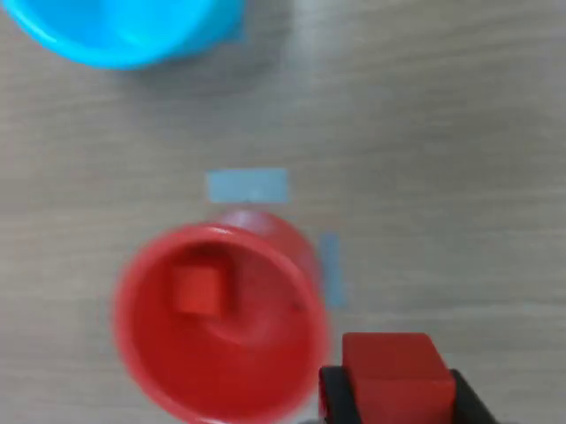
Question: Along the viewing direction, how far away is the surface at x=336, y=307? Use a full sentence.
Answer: The estimated depth of the surface at x=336, y=307 from the camera is 30.1 centimetres.

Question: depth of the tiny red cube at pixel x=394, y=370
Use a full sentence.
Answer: The distance between the lens and the tiny red cube at pixel x=394, y=370 is 14.1 centimetres.

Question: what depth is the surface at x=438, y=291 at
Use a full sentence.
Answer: The depth at the surface at x=438, y=291 is 29.0 centimetres.

